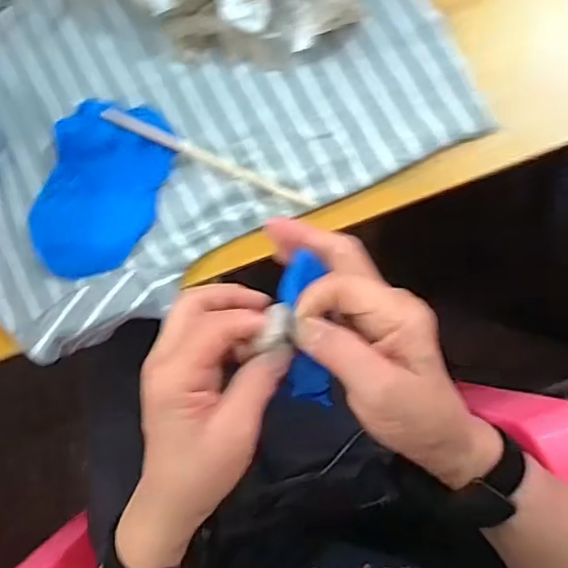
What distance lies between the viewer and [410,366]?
1.005 ft

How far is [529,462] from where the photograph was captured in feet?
1.125

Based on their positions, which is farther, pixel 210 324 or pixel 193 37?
pixel 193 37

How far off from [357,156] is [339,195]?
0.031 metres

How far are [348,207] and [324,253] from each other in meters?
0.088

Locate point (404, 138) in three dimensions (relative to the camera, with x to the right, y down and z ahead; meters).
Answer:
(0.081, -0.102, 0.420)

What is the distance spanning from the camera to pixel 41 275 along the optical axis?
400mm

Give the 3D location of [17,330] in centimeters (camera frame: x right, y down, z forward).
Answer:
(-19.6, 3.4, 38.5)

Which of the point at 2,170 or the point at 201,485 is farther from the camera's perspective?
the point at 2,170

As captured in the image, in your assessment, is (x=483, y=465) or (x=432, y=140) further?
(x=432, y=140)

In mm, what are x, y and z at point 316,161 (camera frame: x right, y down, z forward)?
(20, -88, 418)

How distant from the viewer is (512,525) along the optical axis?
344 mm

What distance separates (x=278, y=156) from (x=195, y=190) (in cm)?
6.5

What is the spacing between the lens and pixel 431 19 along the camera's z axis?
0.434 meters

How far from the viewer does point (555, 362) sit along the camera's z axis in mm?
941

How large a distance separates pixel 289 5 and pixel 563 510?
36.1 centimetres

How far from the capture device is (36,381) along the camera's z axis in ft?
3.071

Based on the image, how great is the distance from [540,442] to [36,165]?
0.431m

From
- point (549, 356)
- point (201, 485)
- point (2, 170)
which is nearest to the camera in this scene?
point (201, 485)

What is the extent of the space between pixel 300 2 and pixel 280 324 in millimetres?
235

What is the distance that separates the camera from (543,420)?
0.456 m

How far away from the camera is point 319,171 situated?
416mm

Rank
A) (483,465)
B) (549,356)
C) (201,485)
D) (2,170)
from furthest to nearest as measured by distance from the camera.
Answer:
1. (549,356)
2. (2,170)
3. (483,465)
4. (201,485)
